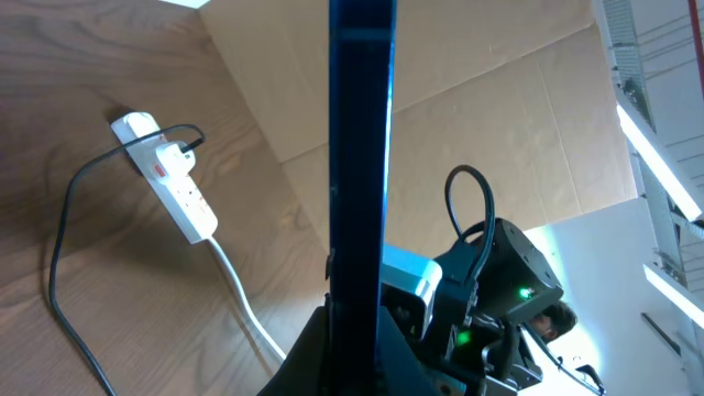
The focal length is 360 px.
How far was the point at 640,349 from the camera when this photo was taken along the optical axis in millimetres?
3918

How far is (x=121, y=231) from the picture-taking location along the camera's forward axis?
445mm

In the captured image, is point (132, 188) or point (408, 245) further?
point (408, 245)

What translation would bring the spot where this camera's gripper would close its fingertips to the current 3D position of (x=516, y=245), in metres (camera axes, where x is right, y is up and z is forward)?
(0.111, 0.001, 0.148)

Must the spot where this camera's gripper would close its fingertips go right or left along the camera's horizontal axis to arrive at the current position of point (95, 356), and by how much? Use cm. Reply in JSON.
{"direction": "left", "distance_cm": 26.7}

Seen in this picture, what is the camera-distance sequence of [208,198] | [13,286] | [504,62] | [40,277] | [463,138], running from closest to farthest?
1. [13,286]
2. [40,277]
3. [208,198]
4. [504,62]
5. [463,138]

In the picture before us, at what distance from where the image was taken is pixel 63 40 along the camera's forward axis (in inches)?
18.46

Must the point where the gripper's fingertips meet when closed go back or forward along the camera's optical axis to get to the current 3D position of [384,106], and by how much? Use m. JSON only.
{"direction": "back", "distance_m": 0.039}

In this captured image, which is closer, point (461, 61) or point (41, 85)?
point (41, 85)

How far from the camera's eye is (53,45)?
452 mm

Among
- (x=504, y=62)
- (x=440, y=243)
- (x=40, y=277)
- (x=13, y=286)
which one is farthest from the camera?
(x=440, y=243)

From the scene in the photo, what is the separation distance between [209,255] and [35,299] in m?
0.254

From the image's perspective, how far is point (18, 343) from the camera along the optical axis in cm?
31.2

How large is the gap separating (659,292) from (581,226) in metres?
1.123

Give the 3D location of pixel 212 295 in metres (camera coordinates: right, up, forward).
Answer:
(-0.220, -0.151, 0.554)

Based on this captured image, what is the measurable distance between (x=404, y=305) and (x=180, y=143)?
471mm

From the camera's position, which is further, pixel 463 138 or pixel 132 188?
pixel 463 138

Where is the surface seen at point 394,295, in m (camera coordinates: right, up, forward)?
(0.019, -0.045, 0.167)

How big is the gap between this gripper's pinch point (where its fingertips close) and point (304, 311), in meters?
0.748

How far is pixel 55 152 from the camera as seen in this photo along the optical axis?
0.403m

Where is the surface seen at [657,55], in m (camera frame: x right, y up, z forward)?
(2.202, 1.040, 2.575)

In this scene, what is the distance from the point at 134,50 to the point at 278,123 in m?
0.379

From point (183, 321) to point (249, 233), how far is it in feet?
0.817

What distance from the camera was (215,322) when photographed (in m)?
0.538

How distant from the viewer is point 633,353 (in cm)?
395.6

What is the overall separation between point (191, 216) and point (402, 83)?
0.540 m

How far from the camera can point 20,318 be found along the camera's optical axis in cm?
32.0
